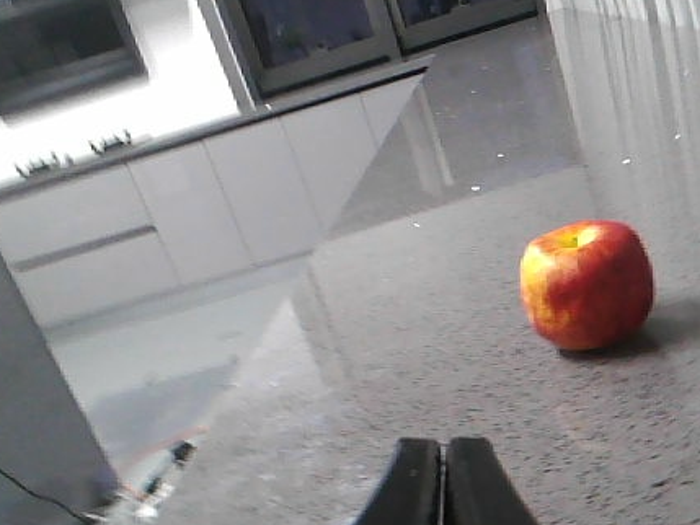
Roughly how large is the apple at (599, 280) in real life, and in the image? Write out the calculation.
Physical span ≈ 6.8 cm
Edge pixels: (524, 306), (649, 264)
Span in the image = √((649 - 524)² + (306 - 264)²) = 132 px
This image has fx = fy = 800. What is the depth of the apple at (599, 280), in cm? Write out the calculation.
Depth = focal length · physical span / span in the image = 800 · 6.8 / 132 = 41.2 cm
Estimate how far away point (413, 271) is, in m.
0.68
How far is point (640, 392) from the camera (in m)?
0.38
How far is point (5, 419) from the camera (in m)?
2.05
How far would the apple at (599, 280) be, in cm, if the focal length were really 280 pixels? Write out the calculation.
Depth = focal length · physical span / span in the image = 280 · 6.8 / 132 = 14.4 cm
